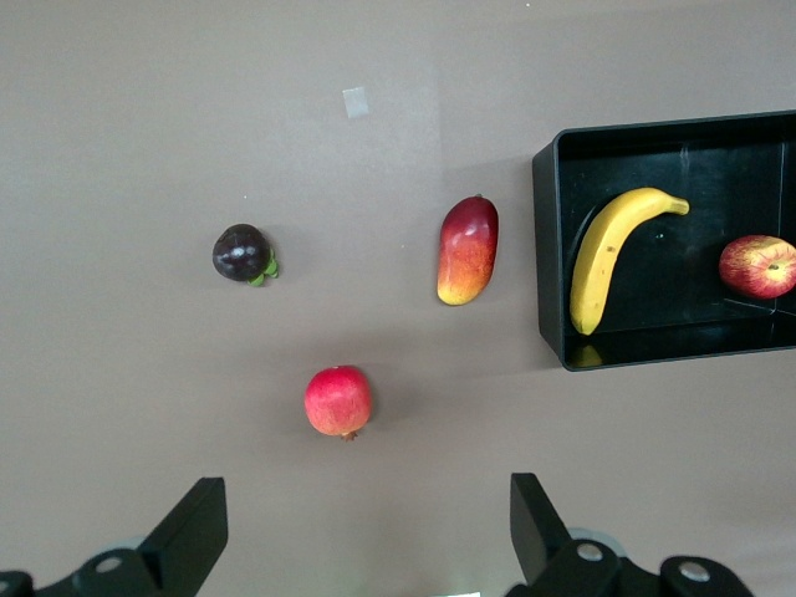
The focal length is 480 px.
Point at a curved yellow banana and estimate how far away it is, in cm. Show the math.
Position in the image: (606, 253)
Edge pixels: (570, 305), (660, 191)
Apparent size = √((660 − 570)² + (305 − 191)²) = 145 px
Actual size ≈ 16.0 cm
Distance = focal length × actual size ÷ apparent size = 480 × 16.0 ÷ 145 = 53.0 cm
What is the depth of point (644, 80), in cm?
54.3
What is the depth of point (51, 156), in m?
0.526
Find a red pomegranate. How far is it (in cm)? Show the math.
Position in the image: (338, 401)
Edge pixels: (338, 366), (338, 435)
Apparent size = 435 − 366 = 69 px
Actual size ≈ 7.7 cm
Distance = focal length × actual size ÷ apparent size = 480 × 7.7 ÷ 69 = 53.6 cm
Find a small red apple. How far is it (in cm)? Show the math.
Position in the image: (758, 265)
Edge pixels: (757, 235), (757, 299)
Apparent size = 299 − 235 = 64 px
Actual size ≈ 7.1 cm
Distance = focal length × actual size ÷ apparent size = 480 × 7.1 ÷ 64 = 53.2 cm
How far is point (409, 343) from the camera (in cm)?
58.4
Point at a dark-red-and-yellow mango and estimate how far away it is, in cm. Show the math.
Position in the image: (469, 248)
Edge pixels: (463, 303), (472, 197)
Apparent size = √((472 − 463)² + (303 − 197)²) = 106 px
Actual size ≈ 11.6 cm
Distance = focal length × actual size ÷ apparent size = 480 × 11.6 ÷ 106 = 52.5 cm
